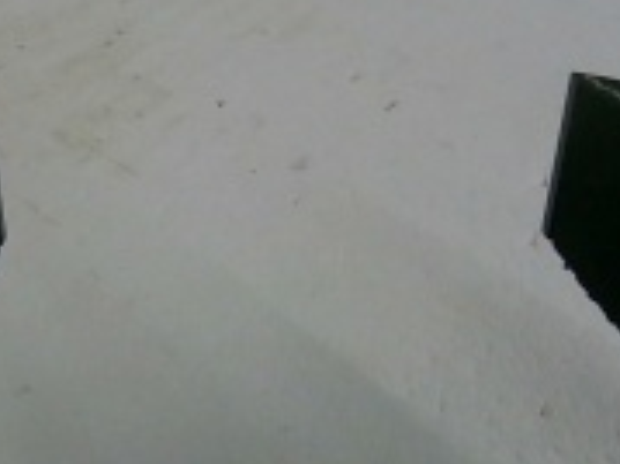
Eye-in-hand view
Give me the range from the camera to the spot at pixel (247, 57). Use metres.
About 0.211 m from the camera.
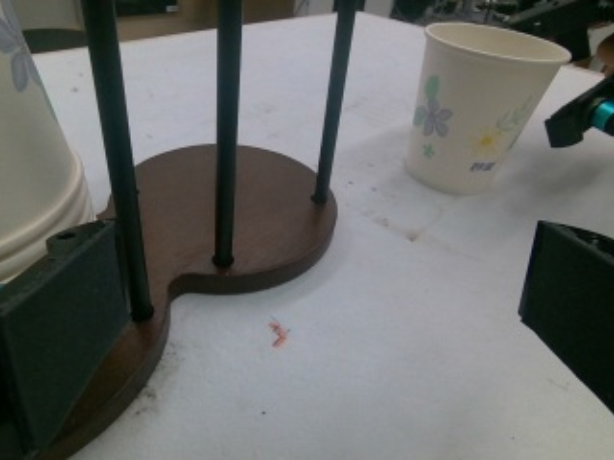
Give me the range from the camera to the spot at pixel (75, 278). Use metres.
About 0.067 m from the camera.
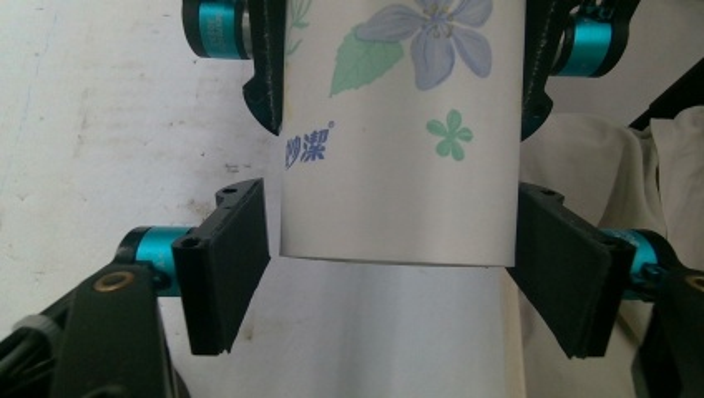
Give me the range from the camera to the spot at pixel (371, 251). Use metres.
About 0.057 m from the camera.
